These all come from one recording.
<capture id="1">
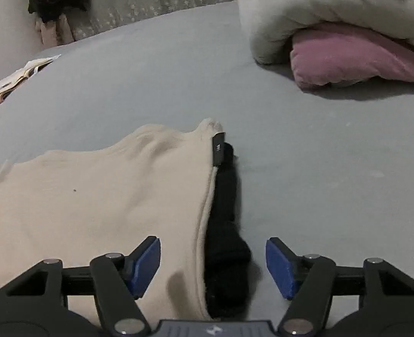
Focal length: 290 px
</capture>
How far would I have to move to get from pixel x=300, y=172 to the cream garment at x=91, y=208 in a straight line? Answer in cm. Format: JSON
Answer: {"estimate_cm": 20.7}
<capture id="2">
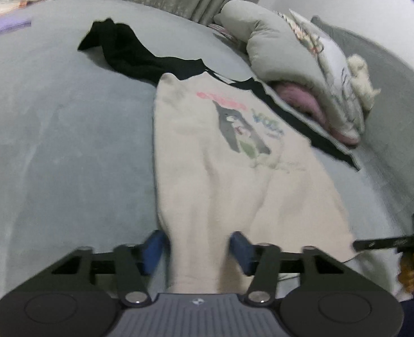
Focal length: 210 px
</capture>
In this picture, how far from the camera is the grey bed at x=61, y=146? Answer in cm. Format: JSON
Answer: {"estimate_cm": 15.1}
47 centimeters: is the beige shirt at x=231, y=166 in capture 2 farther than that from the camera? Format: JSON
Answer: {"estimate": false}
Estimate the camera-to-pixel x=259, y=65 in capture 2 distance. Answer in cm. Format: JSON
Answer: {"estimate_cm": 70.9}
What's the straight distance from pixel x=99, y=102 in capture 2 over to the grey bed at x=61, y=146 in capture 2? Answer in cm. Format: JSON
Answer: {"estimate_cm": 8.0}
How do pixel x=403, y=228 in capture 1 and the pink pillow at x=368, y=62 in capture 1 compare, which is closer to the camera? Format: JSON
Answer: {"estimate": "pixel x=403, y=228 in capture 1"}
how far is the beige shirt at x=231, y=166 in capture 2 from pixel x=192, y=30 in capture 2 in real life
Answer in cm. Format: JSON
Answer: {"estimate_cm": 92.7}
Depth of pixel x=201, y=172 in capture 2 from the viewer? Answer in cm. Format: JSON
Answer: {"estimate_cm": 19.9}
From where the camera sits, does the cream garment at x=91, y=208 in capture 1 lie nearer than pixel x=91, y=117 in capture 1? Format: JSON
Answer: {"estimate": true}
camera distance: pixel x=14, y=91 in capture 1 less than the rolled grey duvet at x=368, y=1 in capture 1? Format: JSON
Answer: {"estimate": false}
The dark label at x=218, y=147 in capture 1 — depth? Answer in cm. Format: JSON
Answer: {"estimate_cm": 27.9}
